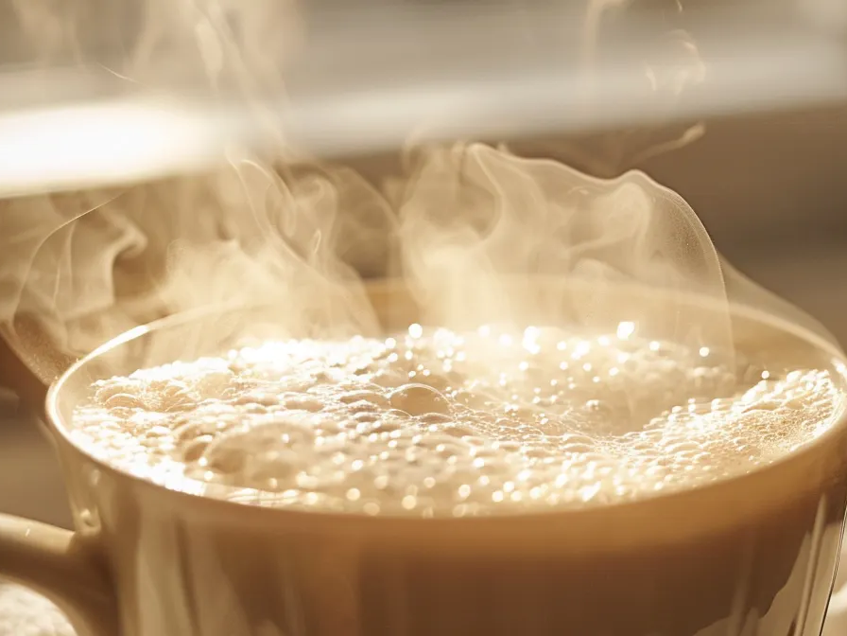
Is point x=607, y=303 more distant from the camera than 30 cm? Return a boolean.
false
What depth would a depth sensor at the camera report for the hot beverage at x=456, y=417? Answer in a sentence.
The range from the camera to the hot beverage at x=456, y=417 is 21.2 cm.
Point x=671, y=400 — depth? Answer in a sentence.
Point x=671, y=400 sits 22.0 cm from the camera.
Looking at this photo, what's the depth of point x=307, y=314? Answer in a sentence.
Point x=307, y=314 is at a depth of 23.4 cm.
